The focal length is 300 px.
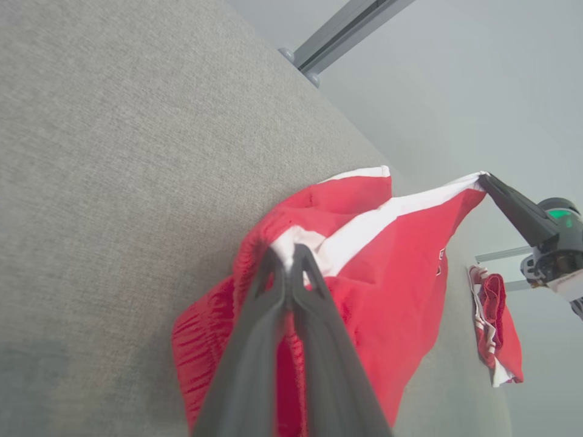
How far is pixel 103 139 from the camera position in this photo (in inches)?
5.49

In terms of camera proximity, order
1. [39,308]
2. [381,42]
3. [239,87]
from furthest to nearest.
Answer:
[381,42], [239,87], [39,308]

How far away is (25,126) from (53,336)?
3.34 inches

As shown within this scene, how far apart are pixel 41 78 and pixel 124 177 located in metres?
0.06

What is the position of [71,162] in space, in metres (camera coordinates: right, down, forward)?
(-0.095, -0.024, 0.128)

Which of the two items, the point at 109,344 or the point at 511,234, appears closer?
the point at 109,344

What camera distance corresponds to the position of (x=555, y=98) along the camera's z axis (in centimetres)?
56.3

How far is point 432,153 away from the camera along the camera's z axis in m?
0.74

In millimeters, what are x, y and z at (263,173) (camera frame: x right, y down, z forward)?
(-20, -31, 208)

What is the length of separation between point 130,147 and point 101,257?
0.06m

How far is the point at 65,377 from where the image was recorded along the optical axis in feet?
0.35

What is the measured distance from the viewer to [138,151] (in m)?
0.15

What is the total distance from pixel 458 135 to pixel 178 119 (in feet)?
2.25

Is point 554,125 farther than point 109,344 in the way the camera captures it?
Yes

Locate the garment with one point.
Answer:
(392, 255)

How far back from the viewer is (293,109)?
26.4 centimetres

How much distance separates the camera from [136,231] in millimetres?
138

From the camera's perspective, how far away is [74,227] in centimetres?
12.2
